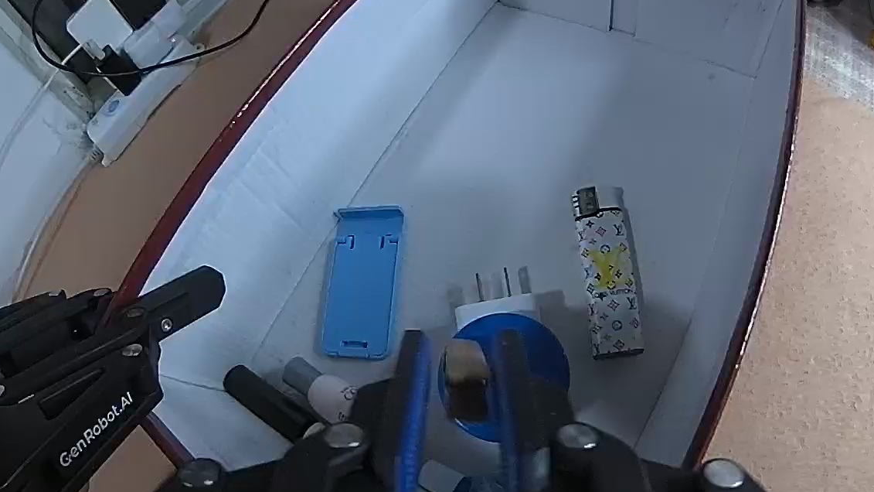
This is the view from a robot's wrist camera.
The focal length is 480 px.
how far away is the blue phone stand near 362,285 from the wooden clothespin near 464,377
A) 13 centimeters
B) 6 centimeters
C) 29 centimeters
A) 13 centimeters
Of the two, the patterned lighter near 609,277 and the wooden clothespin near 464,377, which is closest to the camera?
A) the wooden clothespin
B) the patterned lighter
A) the wooden clothespin
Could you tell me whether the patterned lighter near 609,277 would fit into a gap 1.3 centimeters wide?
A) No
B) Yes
A) No
